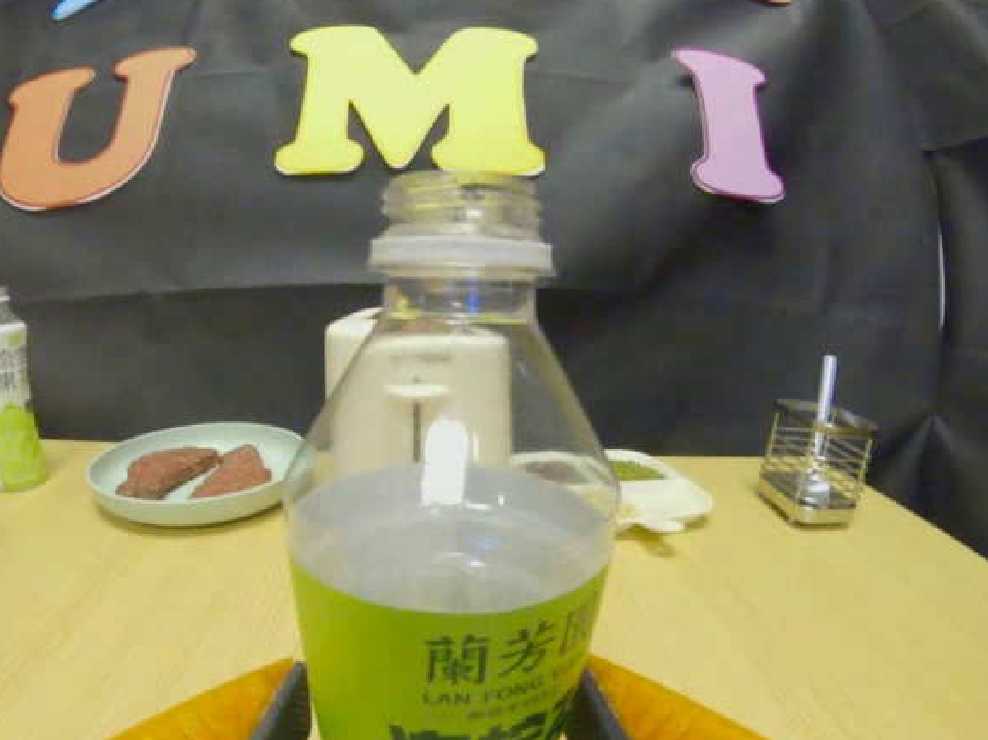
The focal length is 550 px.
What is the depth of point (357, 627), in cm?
9.1
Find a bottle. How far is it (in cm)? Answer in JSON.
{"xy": [449, 477], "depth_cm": 9.1}
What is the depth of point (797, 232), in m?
0.61
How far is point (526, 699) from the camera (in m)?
0.10
